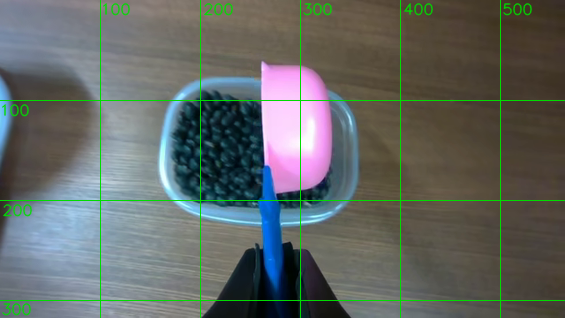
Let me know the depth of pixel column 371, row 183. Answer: Along the camera's viewing axis, pixel column 371, row 183 is 31.0 centimetres out.
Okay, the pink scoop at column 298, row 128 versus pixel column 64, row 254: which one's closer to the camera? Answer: Of the pink scoop at column 298, row 128 and pixel column 64, row 254, the camera is closer to the pink scoop at column 298, row 128.
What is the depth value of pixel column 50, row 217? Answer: In this image, the depth of pixel column 50, row 217 is roughly 27.4 centimetres.
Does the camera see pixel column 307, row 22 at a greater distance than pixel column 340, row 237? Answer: yep
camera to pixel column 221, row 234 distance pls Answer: The range from the camera to pixel column 221, row 234 is 28.5 centimetres.
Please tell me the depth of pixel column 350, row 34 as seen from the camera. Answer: The depth at pixel column 350, row 34 is 35.2 centimetres.
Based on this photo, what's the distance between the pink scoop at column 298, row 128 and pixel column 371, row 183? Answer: As the crow flies, the pink scoop at column 298, row 128 to pixel column 371, row 183 is 20.8 centimetres.
